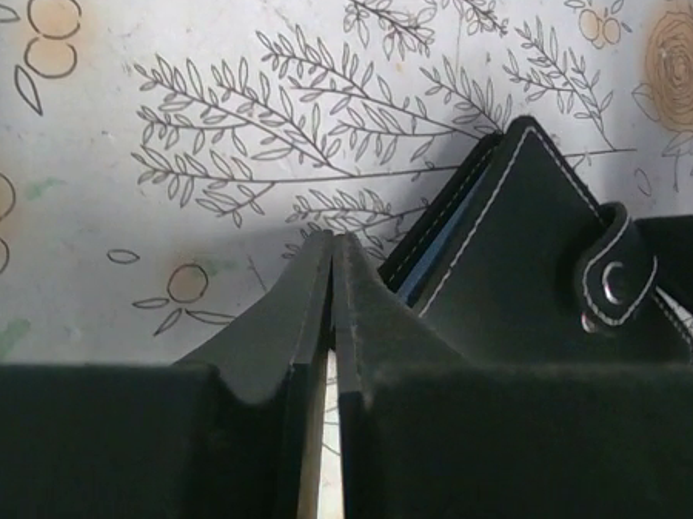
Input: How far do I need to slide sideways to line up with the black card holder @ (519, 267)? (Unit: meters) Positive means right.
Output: 0.045
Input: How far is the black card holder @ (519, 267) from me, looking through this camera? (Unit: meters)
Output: 0.161
